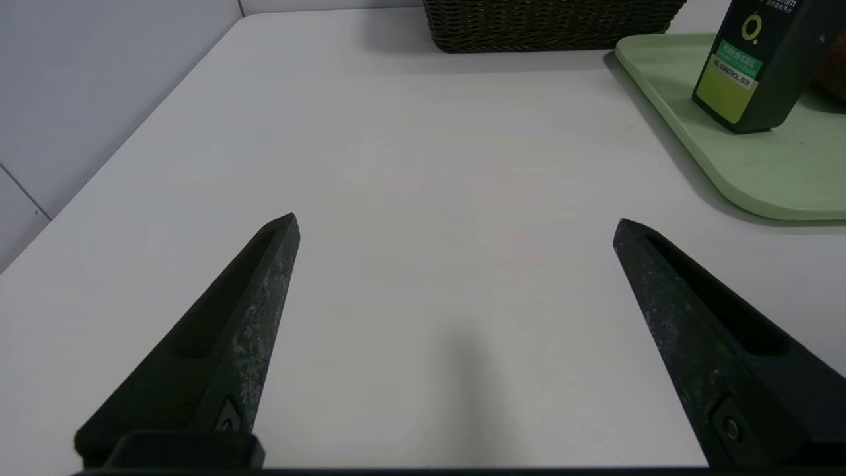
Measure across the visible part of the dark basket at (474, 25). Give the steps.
True span ~ 23.6 cm
Edges: (429, 26), (668, 26)
Apparent span = 668 - 429 = 239 px
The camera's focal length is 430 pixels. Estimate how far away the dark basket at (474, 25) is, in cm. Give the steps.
Distance from the camera = focal length * true span / apparent span = 430 * 23.6 / 239 = 42.5 cm
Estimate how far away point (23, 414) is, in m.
0.18
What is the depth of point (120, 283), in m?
0.24
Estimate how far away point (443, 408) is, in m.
0.18
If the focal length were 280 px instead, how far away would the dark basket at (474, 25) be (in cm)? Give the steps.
Distance from the camera = focal length * true span / apparent span = 280 * 23.6 / 239 = 27.6 cm
